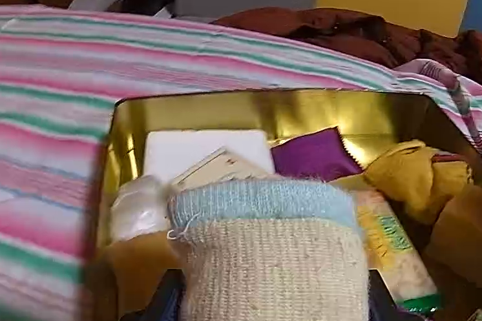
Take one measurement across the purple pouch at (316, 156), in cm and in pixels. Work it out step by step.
Real span ≈ 5.4 cm
Opposite edges: (275, 167), (345, 150)
Span in the image = √((345 - 275)² + (167 - 150)²) = 72 px
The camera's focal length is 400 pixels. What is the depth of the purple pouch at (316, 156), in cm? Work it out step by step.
Depth = focal length × real span / span in the image = 400 × 5.4 / 72 = 30.0 cm
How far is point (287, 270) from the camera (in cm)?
9.6
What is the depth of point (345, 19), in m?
0.672
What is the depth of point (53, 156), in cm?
29.4
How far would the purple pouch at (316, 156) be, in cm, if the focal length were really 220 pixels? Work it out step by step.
Depth = focal length × real span / span in the image = 220 × 5.4 / 72 = 16.5 cm
